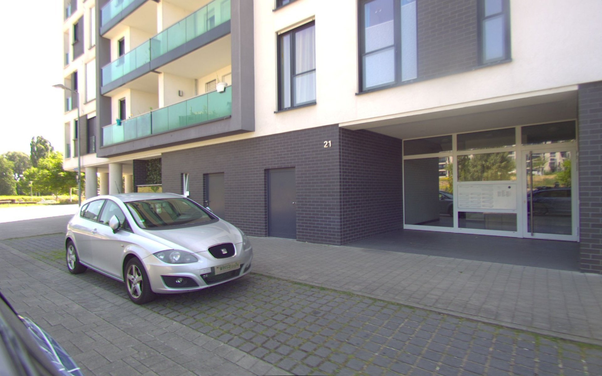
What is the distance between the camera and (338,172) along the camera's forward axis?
304 inches

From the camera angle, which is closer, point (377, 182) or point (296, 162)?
point (296, 162)

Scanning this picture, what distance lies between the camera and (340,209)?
767cm

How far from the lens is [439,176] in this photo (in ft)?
44.3

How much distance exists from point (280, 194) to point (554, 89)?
21.2 feet

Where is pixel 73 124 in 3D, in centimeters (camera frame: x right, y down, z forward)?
(-1366, -373, 1921)

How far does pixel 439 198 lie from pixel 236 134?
9004 mm

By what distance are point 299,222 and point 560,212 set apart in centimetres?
976

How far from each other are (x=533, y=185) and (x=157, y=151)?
12.9 meters

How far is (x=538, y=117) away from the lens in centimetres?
793

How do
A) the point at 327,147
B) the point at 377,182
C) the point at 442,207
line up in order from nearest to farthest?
the point at 327,147 → the point at 377,182 → the point at 442,207

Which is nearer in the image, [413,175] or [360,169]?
[360,169]

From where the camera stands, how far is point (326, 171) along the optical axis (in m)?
7.99

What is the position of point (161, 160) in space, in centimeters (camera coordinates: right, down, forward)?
(-595, -112, 1377)

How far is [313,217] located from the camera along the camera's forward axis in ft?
26.9

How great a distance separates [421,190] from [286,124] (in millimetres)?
6235

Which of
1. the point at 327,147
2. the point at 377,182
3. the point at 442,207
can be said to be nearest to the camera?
the point at 327,147

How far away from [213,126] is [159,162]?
5543mm

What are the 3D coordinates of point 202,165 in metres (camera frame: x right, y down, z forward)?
(-3.36, -0.73, 11.16)

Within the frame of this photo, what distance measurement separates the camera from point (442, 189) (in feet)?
45.1

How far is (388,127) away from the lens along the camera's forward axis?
869cm

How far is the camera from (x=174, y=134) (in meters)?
11.2

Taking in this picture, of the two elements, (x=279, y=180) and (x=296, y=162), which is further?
(x=279, y=180)
